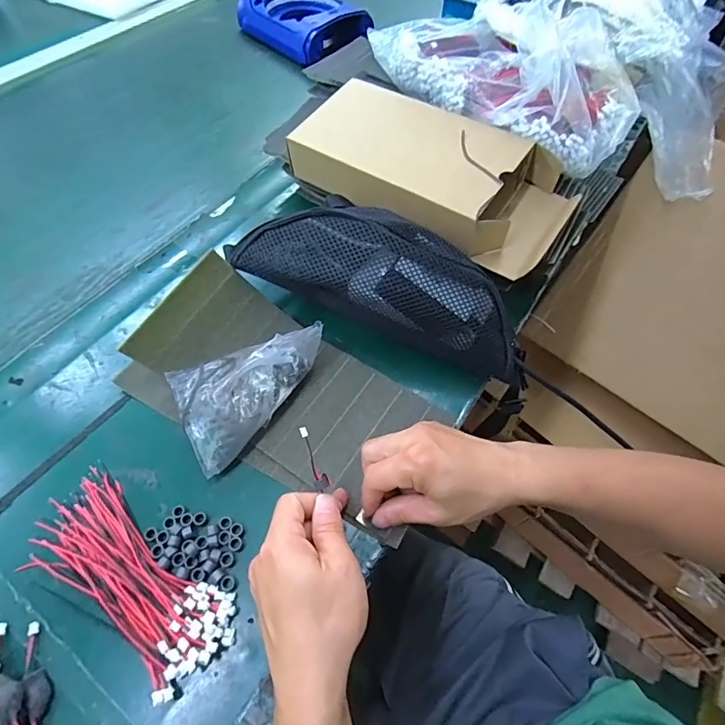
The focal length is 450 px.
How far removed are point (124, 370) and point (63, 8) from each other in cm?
86.2

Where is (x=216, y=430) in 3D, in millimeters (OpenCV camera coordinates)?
(-116, 53, 358)

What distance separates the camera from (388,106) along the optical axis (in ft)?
1.60

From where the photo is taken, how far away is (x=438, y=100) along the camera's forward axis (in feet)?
1.64

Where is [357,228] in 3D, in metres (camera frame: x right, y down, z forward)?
(-0.004, -0.123, 0.406)

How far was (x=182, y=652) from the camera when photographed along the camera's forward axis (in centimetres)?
30.2

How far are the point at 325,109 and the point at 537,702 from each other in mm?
605

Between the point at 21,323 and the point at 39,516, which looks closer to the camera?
the point at 39,516

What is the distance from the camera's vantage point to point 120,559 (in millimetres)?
338

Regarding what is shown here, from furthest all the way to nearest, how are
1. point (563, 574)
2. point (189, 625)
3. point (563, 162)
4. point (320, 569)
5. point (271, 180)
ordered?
point (563, 574), point (271, 180), point (563, 162), point (189, 625), point (320, 569)

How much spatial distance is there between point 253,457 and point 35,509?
0.574 ft

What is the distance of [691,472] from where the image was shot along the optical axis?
324mm

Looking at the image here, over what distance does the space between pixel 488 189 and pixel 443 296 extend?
4.43 inches

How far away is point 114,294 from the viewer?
490mm

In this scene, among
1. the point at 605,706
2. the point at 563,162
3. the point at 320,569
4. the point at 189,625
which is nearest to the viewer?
the point at 320,569

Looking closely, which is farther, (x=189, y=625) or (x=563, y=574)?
(x=563, y=574)

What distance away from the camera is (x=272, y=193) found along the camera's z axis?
1.878ft

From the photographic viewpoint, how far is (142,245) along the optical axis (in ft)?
1.72

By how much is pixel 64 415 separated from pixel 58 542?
0.11m

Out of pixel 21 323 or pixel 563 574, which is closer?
pixel 21 323

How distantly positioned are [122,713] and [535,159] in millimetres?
577

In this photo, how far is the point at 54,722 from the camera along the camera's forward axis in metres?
0.29

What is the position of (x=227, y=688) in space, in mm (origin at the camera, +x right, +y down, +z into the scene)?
(-90, 216, 304)
